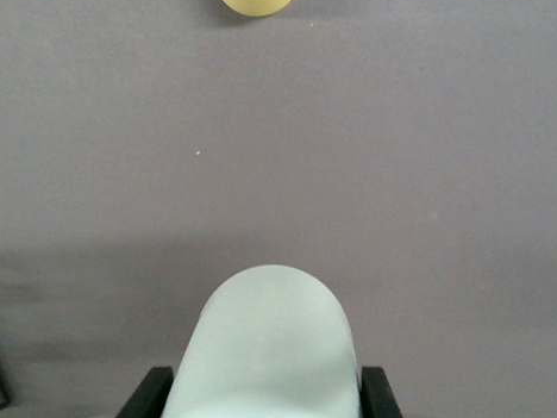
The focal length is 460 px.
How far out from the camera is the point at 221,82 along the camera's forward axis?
16.20 inches

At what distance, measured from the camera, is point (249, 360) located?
129 millimetres

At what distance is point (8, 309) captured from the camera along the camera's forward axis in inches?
18.51

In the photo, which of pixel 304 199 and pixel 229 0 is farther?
pixel 304 199

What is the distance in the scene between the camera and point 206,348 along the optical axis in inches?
5.62

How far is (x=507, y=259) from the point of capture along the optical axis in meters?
0.439

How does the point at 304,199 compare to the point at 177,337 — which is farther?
the point at 177,337

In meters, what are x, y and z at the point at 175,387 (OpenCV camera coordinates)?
(-0.030, 0.052, 0.131)

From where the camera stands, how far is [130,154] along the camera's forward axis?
429mm

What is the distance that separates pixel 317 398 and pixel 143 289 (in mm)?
373

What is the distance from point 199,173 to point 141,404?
31.5 cm

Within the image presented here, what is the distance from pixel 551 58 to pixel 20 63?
46.3 cm

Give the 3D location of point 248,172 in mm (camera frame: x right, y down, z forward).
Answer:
(-28, -34, 429)

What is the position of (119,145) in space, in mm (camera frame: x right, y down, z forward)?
(-145, -57, 427)

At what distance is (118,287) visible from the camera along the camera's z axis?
18.11 inches

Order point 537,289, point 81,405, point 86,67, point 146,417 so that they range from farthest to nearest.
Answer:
point 81,405 → point 537,289 → point 86,67 → point 146,417

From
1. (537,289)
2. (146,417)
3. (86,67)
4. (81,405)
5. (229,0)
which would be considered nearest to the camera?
(146,417)

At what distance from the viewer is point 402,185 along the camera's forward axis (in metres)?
0.426

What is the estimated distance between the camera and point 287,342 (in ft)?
0.460

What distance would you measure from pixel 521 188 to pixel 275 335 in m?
0.364

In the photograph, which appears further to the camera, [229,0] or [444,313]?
[444,313]

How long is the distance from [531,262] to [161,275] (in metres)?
0.363

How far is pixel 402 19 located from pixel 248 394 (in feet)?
1.201
